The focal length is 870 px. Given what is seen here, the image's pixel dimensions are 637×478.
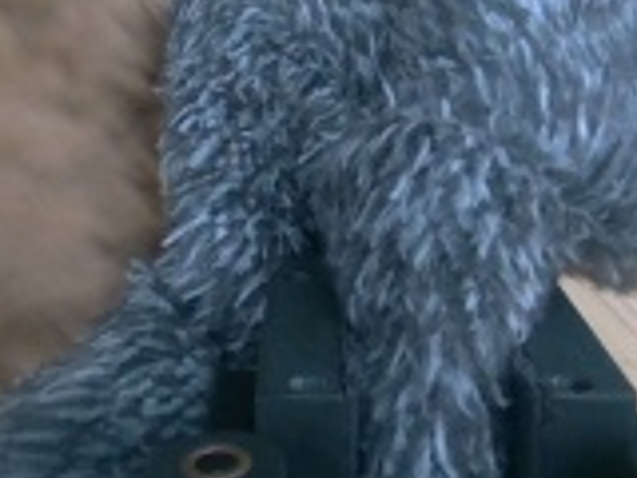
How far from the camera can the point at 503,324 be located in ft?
0.28

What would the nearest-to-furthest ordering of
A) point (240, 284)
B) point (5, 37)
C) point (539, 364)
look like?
point (539, 364) < point (240, 284) < point (5, 37)

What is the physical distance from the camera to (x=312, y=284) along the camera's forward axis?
97mm

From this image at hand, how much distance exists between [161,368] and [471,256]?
37 mm

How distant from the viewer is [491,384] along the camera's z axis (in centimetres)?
8.3

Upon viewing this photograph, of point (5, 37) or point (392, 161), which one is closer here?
point (392, 161)

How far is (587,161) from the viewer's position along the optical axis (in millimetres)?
95

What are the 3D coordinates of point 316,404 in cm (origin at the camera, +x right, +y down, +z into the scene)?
(0.0, 1.5, 7.7)

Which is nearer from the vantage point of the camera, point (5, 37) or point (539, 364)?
point (539, 364)

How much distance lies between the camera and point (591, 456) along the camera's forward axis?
0.08 m

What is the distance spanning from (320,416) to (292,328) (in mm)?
13

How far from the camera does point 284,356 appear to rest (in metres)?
0.08

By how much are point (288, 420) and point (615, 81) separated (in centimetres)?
5.3

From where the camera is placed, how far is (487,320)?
0.279ft

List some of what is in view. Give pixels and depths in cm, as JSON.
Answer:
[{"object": "grey fleece garment", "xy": [523, 97], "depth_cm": 9.4}]

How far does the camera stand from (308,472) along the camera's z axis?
0.256 feet

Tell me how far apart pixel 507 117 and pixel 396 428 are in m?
0.04

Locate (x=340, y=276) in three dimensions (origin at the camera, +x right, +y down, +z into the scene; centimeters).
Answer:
(0.2, 0.4, 9.2)
